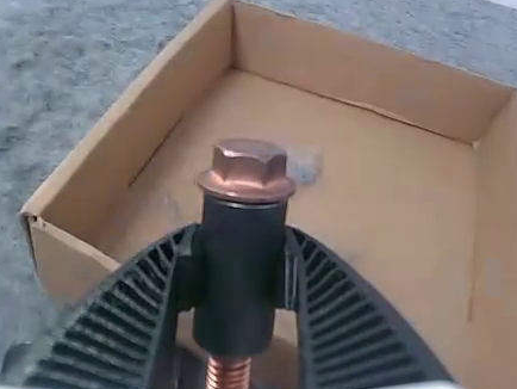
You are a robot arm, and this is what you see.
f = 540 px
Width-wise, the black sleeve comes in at 18 mm.
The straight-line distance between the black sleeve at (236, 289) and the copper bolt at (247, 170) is 25 mm.
